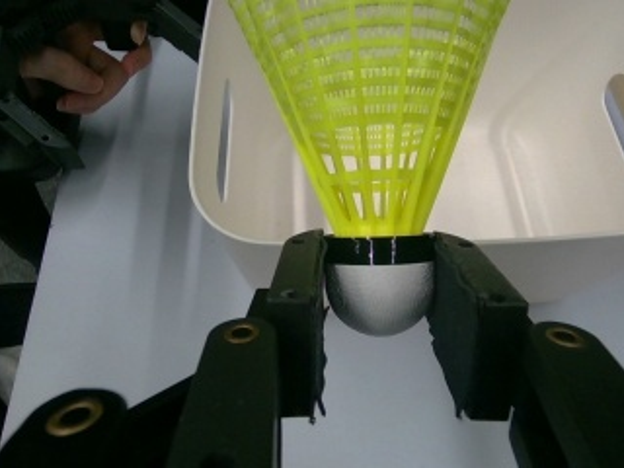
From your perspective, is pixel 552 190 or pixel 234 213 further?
pixel 552 190

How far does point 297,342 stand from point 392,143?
45mm

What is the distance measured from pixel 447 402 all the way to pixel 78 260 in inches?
11.38

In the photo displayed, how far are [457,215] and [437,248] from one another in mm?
262

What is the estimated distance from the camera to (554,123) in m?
0.327

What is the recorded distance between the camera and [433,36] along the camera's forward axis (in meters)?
0.079

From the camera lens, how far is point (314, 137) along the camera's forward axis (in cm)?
9.1

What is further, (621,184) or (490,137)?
(490,137)

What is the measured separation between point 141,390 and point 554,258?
0.873ft

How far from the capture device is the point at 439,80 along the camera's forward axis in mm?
82

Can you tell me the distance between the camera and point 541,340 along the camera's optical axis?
6.5cm

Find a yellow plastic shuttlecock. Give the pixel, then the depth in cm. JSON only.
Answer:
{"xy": [369, 117], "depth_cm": 8.7}

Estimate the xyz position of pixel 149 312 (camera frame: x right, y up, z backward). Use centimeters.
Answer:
(-11.7, -5.7, -31.1)

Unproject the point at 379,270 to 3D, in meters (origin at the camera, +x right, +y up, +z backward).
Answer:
(0.015, -0.008, -0.093)

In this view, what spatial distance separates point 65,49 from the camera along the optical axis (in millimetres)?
276

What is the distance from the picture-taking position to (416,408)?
0.281 meters

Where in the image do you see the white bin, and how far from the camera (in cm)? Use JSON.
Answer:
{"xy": [525, 184], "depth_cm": 34.8}

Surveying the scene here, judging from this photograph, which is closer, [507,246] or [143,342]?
[507,246]

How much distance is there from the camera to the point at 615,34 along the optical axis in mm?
261
